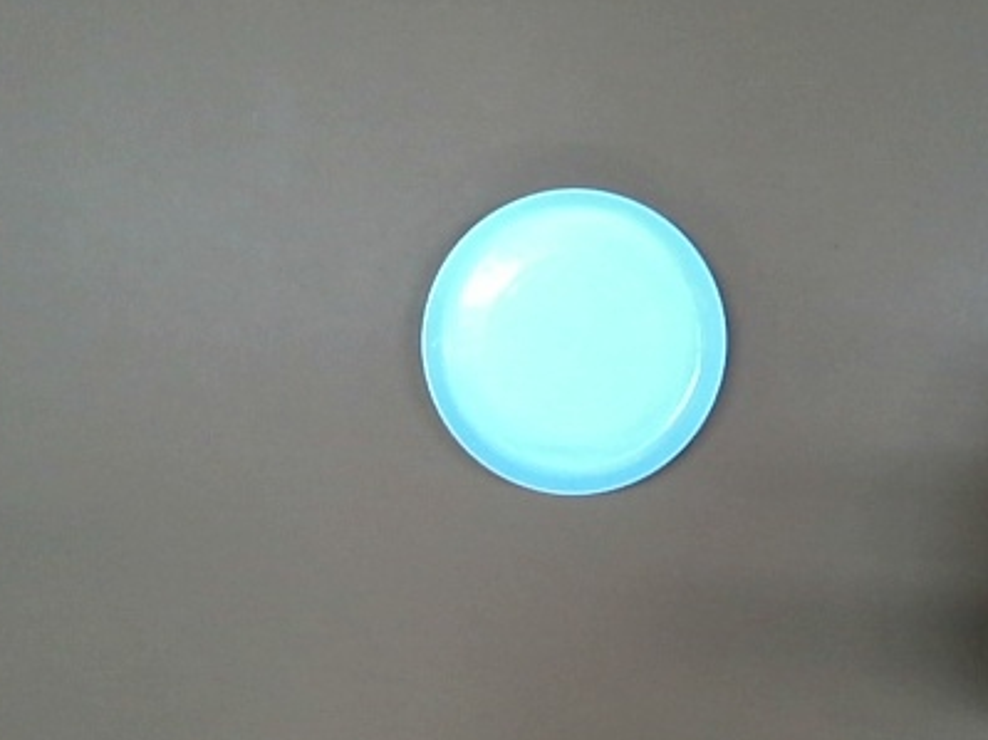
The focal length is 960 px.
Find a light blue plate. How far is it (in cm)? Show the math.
Pixel: (575, 327)
Edges: (506, 478), (642, 206)
Size in pixels = √((642 - 506)² + (478 - 206)²) = 304 px
Physical size ≈ 18.7 cm
Depth = focal length · physical size / size in pixels = 960 · 18.7 / 304 = 59.1 cm
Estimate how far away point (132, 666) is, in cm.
63.7
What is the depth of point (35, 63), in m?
0.59
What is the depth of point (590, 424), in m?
0.60
